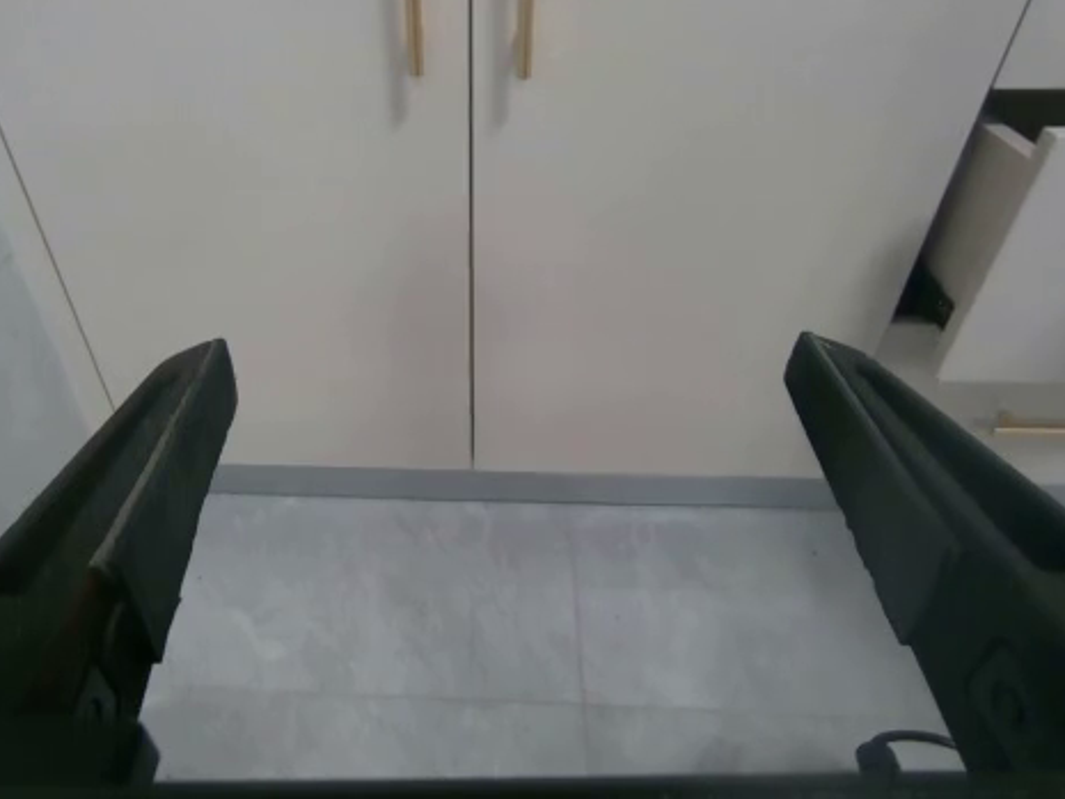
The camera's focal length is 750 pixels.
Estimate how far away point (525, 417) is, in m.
0.825
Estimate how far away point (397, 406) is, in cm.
81.9
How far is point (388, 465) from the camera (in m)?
0.881
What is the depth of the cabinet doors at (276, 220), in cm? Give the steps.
True size ≈ 38.9 cm
Edges: (42, 220), (468, 220)
Apparent size = 468 - 42 = 426 px
Depth = focal length × true size / apparent size = 750 × 38.9 / 426 = 68.5 cm
